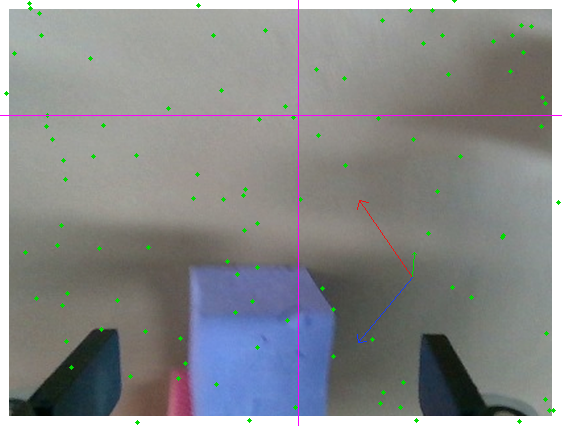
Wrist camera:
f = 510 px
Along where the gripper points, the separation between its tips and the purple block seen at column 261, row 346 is 4.4 centimetres.
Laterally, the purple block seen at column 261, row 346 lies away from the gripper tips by 0.7 centimetres left.
